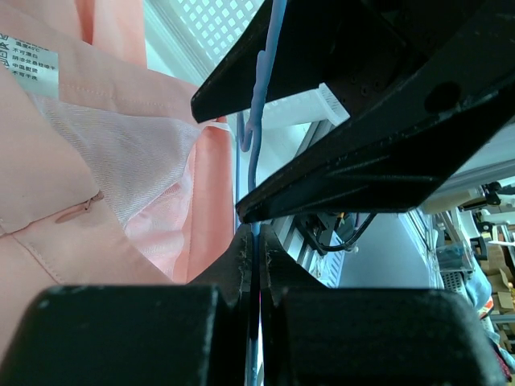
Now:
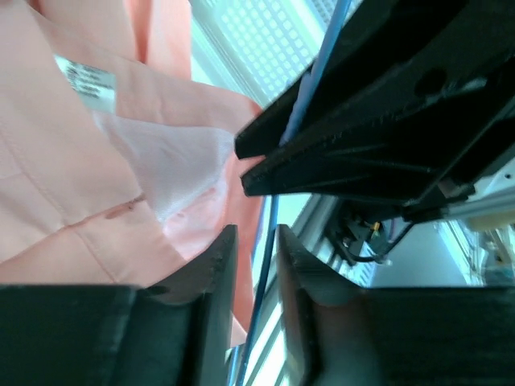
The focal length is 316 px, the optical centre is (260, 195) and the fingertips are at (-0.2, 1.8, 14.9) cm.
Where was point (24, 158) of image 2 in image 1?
out of view
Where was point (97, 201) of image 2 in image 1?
[44, 203]
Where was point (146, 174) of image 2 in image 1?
[101, 169]
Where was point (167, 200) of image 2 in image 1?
[127, 198]
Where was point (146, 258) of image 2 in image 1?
[106, 266]
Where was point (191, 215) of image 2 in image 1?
[155, 214]
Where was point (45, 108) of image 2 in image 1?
out of view
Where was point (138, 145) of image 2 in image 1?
[88, 136]
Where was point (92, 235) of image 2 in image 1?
[39, 243]
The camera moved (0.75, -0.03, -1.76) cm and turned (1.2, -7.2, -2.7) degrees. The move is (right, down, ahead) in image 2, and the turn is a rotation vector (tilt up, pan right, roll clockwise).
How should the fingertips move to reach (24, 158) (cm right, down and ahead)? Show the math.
In image 1: out of view, so can't triangulate
Estimated depth ≈ 16.0 cm
Right of the camera ≈ -12.1 cm
Down from the camera ≈ -1.9 cm
From the fingertips = (right, down, depth) - fingertips = (-12.1, -1.9, 16.0) - (-0.2, 1.8, 14.9) = (-11.9, -3.7, 1.1) cm
Is that point where the fingertips would close? no
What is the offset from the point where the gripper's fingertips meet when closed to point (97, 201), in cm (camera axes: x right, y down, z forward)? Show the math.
In image 1: (44, 203)
Lens distortion: small
Without the rotation = (44, 203) rotated by (-1.2, 7.2, 2.7) degrees = (98, 200)
Parallax in x = 98 - 97 = 1 px, too small to triangulate
Estimated depth ≈ 17.9 cm
Right of the camera = (x - centre x) × depth / focal length = (97 - 260) × 17.9 / 316 = -9.2 cm
Down from the camera = (y - centre y) × depth / focal length = (201 - 195) × 17.9 / 316 = 0.3 cm
From the fingertips = (right, down, depth) - fingertips = (-9.2, 0.3, 17.9) - (-0.2, 1.8, 14.9) = (-9.0, -1.5, 3.0) cm
Is that point where the fingertips would close? no
